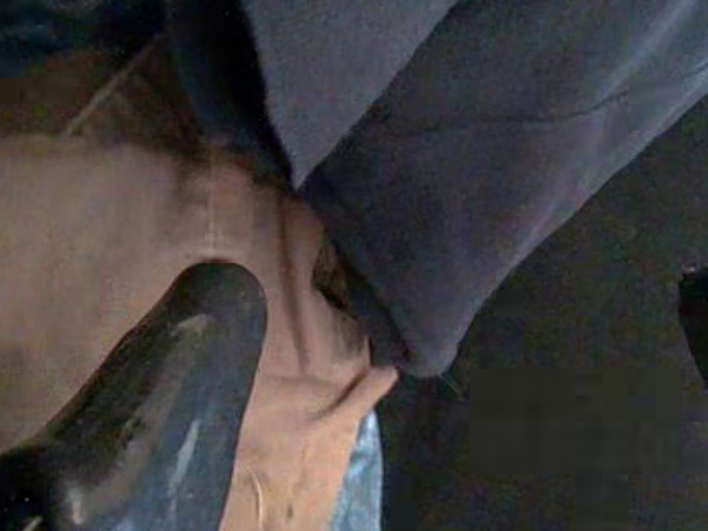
Please estimate how far the brown garment @ (33, 270) lies from the blue garment @ (497, 38).
A. 9.8 cm
B. 7.0 cm
C. 19.3 cm
D. 13.7 cm

A

Depth check: is point (449, 91) in front of point (419, 341) from the camera's point of view?
A. No
B. Yes

B

Give the depth of the brown garment @ (33, 270) relative to the camera.
A. 12.1 cm
B. 17.5 cm

A

camera to point (22, 348) longer than camera to point (369, 191)?
A. No
B. Yes

A

What depth does the camera see the blue garment @ (497, 38) at?
A. 4.1 cm
B. 7.3 cm
C. 12.9 cm

C

How far is it from point (419, 341) over to point (144, 186)?
A. 15.8 cm
B. 8.1 cm

B

